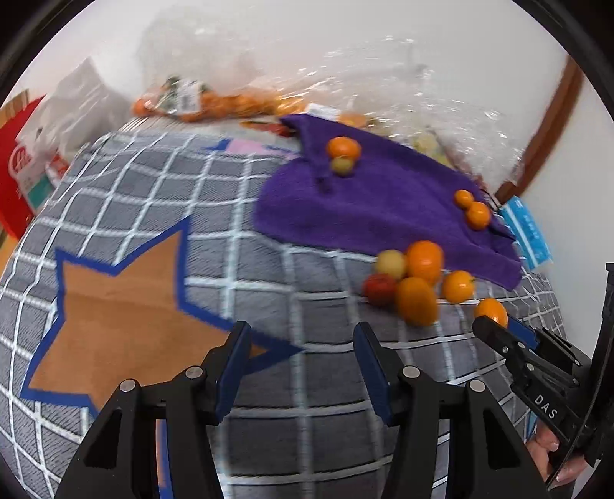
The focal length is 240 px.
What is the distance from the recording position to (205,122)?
27.3cm

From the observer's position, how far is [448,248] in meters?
0.196

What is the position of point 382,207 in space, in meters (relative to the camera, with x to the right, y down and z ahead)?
(0.085, -0.063, 0.238)

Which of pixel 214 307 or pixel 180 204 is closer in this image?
pixel 214 307

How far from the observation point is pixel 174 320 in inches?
4.76

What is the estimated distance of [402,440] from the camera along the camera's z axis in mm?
48

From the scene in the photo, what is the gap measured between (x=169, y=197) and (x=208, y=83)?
7.71 inches

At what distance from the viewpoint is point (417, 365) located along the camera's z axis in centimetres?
14.4

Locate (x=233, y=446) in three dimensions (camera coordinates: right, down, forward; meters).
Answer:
(-0.034, 0.089, 0.088)

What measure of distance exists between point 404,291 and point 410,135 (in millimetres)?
327

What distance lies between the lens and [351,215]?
0.169 meters

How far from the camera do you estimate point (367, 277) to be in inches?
6.72

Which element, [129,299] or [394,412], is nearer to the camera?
[394,412]

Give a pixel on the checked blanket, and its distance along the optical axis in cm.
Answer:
[269, 238], 17.2 cm

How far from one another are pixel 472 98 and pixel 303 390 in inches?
25.09

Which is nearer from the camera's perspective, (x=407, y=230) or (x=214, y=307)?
(x=214, y=307)

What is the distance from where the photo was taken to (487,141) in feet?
0.940

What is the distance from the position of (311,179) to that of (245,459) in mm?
193
